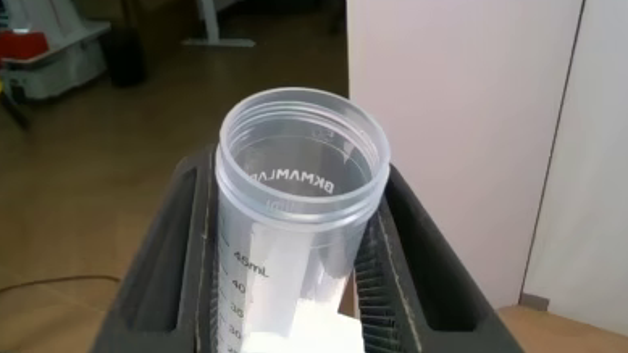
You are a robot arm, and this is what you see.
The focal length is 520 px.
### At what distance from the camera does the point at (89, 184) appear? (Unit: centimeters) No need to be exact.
Maybe 202 cm.

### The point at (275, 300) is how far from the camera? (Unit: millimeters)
About 112 mm from the camera.

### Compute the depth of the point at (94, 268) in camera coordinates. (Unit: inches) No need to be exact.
Its depth is about 63 in.

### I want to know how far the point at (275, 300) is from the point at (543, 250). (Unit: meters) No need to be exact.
Looks like 1.25 m.

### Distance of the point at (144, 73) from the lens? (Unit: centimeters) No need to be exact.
About 294 cm from the camera.

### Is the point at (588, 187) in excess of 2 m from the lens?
No

